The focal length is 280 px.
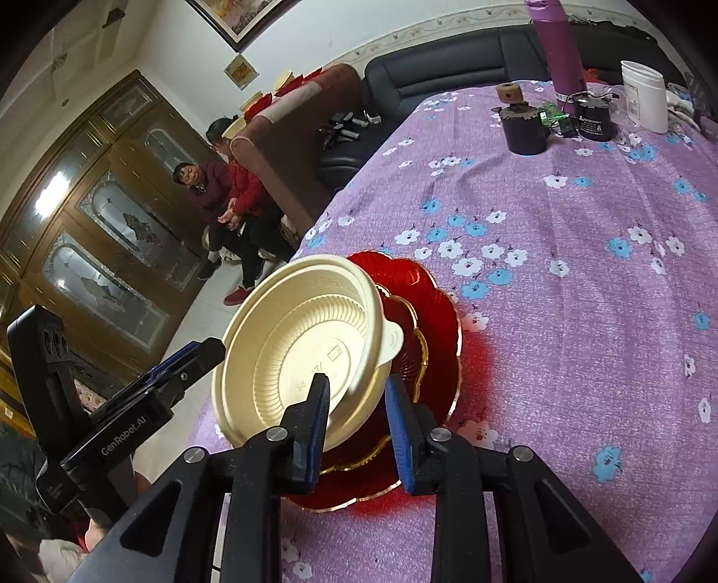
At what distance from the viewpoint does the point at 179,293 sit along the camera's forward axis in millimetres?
2588

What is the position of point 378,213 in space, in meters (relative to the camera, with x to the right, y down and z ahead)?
(0.030, -0.119, 0.326)

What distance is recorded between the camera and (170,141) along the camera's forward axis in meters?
2.111

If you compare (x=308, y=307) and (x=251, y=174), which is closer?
(x=308, y=307)

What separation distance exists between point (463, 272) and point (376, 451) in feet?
0.533

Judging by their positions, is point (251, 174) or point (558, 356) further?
point (251, 174)

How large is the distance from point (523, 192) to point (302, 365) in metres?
0.275

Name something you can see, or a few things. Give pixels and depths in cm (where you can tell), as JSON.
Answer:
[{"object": "purple flask", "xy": [561, 50]}, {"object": "cream bowl", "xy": [305, 350], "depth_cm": 20.5}, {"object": "black cup", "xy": [523, 126], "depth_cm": 23.2}, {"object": "red plates", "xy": [426, 323], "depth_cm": 18.3}, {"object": "white jar", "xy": [644, 97]}]

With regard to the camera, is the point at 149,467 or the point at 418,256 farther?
the point at 149,467

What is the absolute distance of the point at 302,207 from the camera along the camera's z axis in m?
1.335

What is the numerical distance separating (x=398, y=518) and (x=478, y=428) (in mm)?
80

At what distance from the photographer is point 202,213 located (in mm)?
1854

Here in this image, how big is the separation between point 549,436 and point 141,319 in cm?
316.5

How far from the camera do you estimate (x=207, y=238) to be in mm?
2082

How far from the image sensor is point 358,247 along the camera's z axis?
12.29 inches

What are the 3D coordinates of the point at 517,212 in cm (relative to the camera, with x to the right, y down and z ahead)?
(16.0, -9.5, 22.5)

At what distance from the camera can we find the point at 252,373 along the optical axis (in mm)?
202

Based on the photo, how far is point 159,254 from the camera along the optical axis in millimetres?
2345
